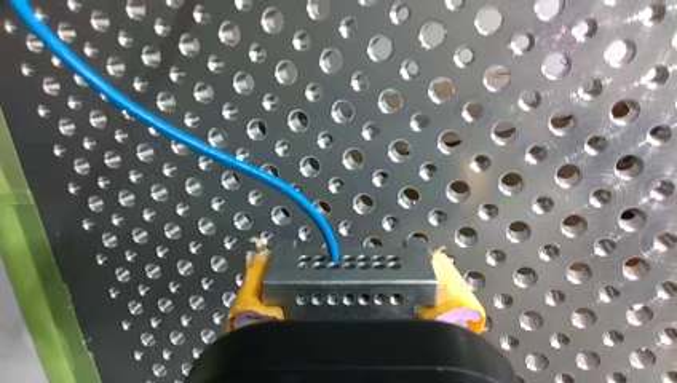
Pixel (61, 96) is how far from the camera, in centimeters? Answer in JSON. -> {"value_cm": 23.2}
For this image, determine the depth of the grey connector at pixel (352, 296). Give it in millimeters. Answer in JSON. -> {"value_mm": 114}
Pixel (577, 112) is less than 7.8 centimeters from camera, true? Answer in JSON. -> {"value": false}
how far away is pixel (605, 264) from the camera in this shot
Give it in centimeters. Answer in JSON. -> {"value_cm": 18.7}
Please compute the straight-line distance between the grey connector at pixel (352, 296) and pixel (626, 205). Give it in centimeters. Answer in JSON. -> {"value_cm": 12.3}
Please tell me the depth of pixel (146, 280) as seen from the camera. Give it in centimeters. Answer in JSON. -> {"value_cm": 25.5}
